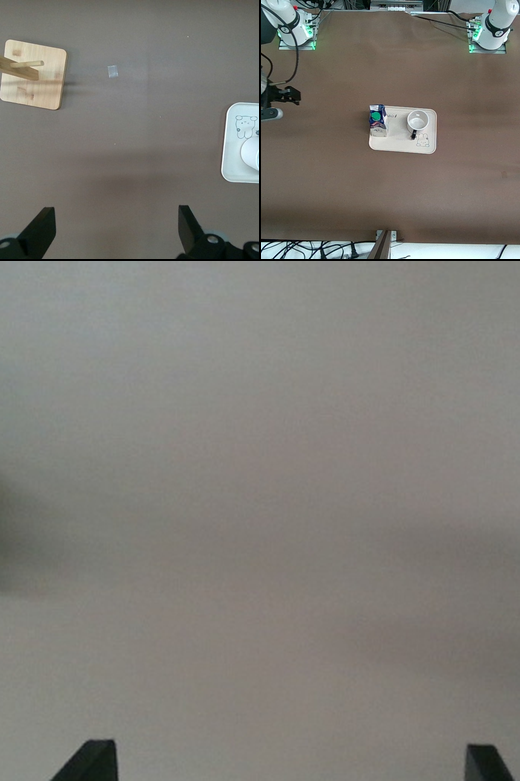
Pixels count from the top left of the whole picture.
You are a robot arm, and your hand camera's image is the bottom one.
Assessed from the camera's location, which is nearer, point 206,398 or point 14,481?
point 206,398

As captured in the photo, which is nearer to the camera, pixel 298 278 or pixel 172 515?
pixel 298 278

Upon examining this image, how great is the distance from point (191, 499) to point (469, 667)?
0.930ft

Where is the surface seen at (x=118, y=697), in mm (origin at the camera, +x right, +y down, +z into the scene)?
(-128, 162, 554)

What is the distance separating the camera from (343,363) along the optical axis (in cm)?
46.0

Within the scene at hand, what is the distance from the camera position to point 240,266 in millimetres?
455

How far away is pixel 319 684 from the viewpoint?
1.726ft

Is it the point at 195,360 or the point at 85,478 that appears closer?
the point at 195,360

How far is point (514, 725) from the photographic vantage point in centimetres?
51.1

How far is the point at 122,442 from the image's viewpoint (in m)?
0.498

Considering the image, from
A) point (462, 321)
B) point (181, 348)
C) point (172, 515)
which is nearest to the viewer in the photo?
point (462, 321)

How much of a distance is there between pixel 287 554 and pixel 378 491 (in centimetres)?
9.3

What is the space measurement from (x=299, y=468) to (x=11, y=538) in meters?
0.253

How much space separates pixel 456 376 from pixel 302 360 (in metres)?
0.121

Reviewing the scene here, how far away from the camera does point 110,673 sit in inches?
21.60

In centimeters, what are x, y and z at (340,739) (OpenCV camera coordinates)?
(7.5, 20.3, 53.6)

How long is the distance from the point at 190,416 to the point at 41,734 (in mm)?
332

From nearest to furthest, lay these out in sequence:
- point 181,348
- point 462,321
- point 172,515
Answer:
point 462,321 → point 181,348 → point 172,515

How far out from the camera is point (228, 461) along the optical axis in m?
0.490

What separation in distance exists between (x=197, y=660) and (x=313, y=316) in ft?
1.008

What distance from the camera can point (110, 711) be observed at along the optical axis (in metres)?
0.558

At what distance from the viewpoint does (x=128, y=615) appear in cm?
53.3

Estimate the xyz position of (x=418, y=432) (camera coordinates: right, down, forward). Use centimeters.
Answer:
(12.7, -7.1, 46.4)
